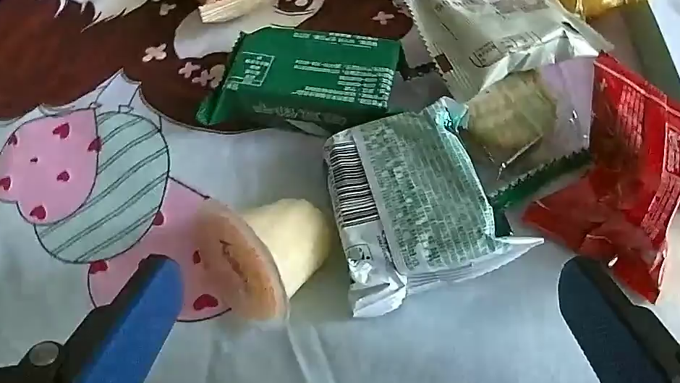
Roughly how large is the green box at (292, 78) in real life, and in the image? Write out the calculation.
True size ≈ 6.8 cm
Endpoints: (224, 75), (393, 83)
Size in pixels = √((393 − 224)² + (83 − 75)²) = 169 px
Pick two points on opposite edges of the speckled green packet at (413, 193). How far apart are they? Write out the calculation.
True size ≈ 6.3 cm
Endpoints: (384, 118), (449, 282)
Size in pixels = √((449 − 384)² + (282 − 118)²) = 176 px
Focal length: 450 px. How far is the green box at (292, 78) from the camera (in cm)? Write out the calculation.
Distance from the camera = focal length × true size / size in pixels = 450 × 6.8 / 169 = 18.1 cm
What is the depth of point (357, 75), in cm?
17.6
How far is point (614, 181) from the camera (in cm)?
15.1
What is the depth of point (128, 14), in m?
0.222
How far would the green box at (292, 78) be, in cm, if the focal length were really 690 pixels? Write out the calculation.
Distance from the camera = focal length × true size / size in pixels = 690 × 6.8 / 169 = 27.8 cm
